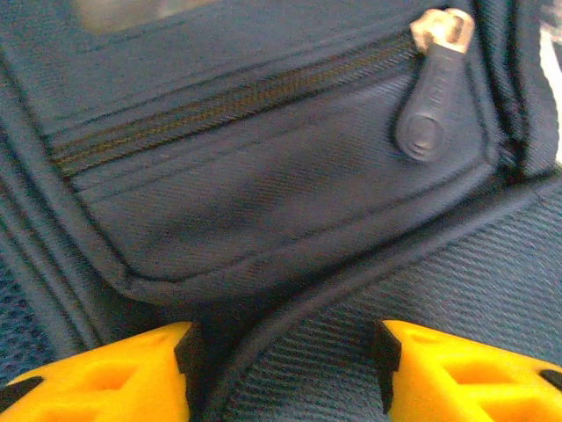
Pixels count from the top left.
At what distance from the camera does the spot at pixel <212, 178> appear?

~3.5 inches

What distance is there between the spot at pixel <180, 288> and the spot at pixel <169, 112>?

~1.8 inches

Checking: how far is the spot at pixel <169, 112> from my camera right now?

~3.4 inches

